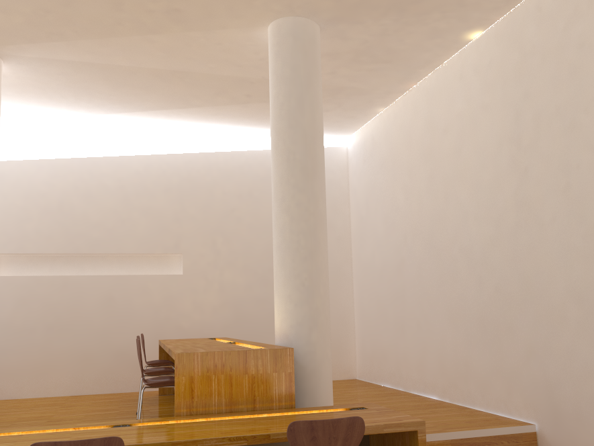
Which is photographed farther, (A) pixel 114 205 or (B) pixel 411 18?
(A) pixel 114 205

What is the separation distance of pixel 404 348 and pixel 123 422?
142 inches

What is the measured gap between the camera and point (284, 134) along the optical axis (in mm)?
4608

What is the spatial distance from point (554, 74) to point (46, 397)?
6.06 m

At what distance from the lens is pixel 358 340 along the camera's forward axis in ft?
25.2

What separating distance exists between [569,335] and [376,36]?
9.29 feet

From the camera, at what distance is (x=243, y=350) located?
3.79 meters

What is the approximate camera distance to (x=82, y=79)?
19.8 feet

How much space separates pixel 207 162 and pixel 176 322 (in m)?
2.06

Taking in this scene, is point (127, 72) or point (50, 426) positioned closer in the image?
point (50, 426)

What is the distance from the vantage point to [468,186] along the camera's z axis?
16.9ft

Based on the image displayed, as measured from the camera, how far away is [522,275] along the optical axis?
4405mm

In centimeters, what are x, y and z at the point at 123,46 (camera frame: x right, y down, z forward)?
(-153, -156, 529)

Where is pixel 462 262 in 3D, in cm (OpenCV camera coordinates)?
(146, 35, 523)

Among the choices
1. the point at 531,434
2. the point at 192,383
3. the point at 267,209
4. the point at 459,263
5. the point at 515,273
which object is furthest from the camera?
the point at 267,209

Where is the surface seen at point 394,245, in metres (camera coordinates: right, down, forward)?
(1.09, 0.25, 6.63)

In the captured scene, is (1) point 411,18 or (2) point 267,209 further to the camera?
(2) point 267,209

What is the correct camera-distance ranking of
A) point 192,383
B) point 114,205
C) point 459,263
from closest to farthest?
point 192,383
point 459,263
point 114,205

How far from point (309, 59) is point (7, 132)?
4388mm

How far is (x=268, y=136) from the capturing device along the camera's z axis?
8040 millimetres

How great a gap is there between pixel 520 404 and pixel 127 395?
168 inches

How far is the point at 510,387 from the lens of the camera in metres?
4.52

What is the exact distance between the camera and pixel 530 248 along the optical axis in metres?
4.32
